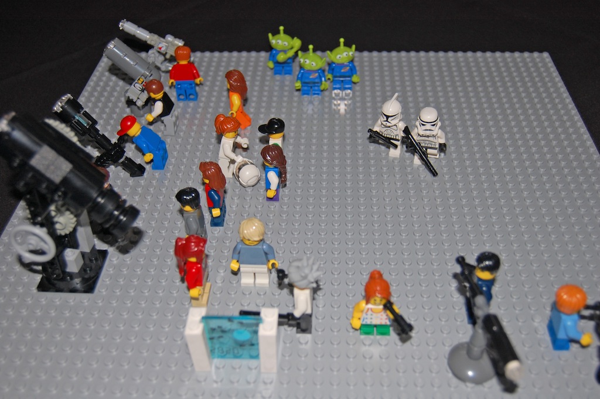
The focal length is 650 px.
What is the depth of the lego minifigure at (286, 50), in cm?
51.9
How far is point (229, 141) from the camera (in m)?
0.414
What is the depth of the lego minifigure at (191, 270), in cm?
34.5
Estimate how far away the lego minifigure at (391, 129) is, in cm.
43.5
